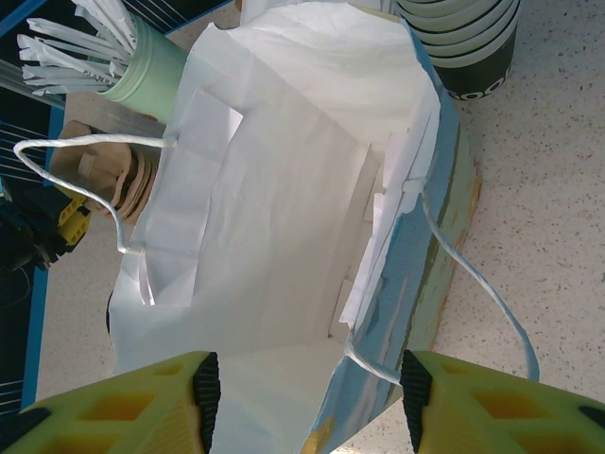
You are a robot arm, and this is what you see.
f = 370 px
> How big is the sideways gap from the hand to the bag at column 284, row 189, and which way?
left by 1.9 cm
> How far must you still advance to be level with the bag at column 284, row 189?
approx. 21.8 cm
